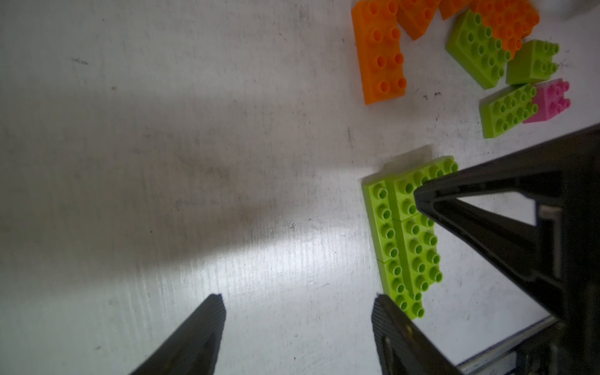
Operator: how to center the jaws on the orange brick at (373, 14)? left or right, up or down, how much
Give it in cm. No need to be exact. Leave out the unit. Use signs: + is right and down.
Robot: (+5, -12)
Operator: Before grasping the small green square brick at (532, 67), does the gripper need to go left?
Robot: No.
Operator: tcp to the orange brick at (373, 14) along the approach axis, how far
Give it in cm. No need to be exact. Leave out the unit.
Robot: 11
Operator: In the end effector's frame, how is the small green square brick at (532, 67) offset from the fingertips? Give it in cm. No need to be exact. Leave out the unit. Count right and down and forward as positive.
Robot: (+22, -9, +16)
